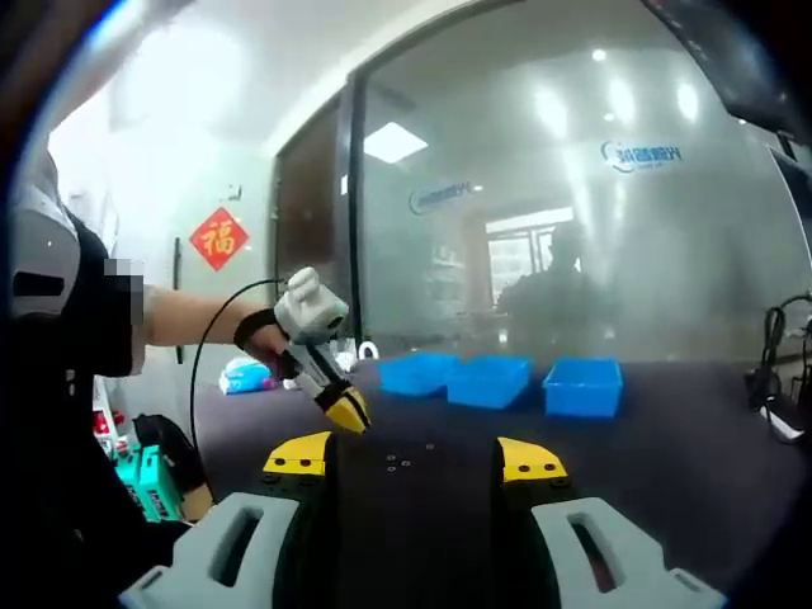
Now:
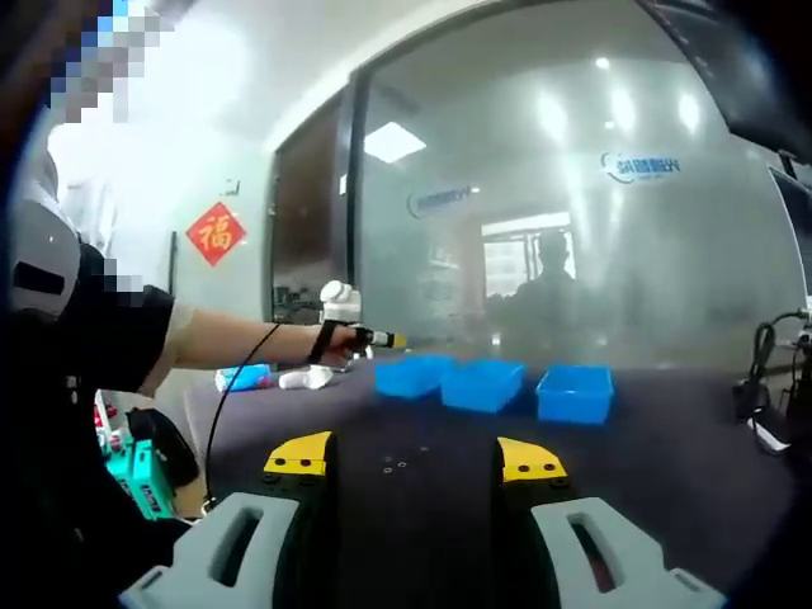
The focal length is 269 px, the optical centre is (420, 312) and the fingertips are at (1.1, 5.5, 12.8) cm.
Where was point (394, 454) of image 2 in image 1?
[398, 453]
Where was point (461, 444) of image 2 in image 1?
[466, 442]
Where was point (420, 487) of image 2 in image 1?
[423, 486]
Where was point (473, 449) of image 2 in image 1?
[478, 447]
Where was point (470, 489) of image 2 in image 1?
[471, 488]
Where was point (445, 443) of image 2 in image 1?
[451, 441]
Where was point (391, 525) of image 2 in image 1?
[392, 526]
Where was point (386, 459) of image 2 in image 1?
[390, 458]
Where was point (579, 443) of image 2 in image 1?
[588, 437]
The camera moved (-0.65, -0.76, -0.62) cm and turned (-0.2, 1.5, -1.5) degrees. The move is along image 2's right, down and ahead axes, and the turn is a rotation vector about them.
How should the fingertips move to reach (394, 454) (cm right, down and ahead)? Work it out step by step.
Same point in image 1: (398, 453)
Lens distortion: small
Corrected for the turn = (398, 453) rotated by (0.2, -1.5, 1.5) degrees = (387, 451)
Shift in x = 387 - 394 = -7 px, too small to triangulate
Depth ≈ 30.0 cm
Right of the camera ≈ -3.2 cm
Down from the camera ≈ 17.7 cm
From the fingertips = (right, down, depth) - fingertips = (-3.2, 17.7, 30.0) - (1.1, 5.5, 12.8) = (-4.3, 12.2, 17.2) cm
Between the fingers? no
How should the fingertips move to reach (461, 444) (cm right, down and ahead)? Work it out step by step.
Same point in image 1: (466, 442)
Lens distortion: small
Corrected for the turn = (466, 442) rotated by (0.2, -1.5, 1.5) degrees = (455, 441)
Shift in x = 455 - 461 = -6 px, too small to triangulate
Depth ≈ 31.9 cm
Right of the camera ≈ 5.4 cm
Down from the camera ≈ 17.3 cm
From the fingertips = (right, down, depth) - fingertips = (5.4, 17.3, 31.9) - (1.1, 5.5, 12.8) = (4.3, 11.8, 19.1) cm
Between the fingers? no
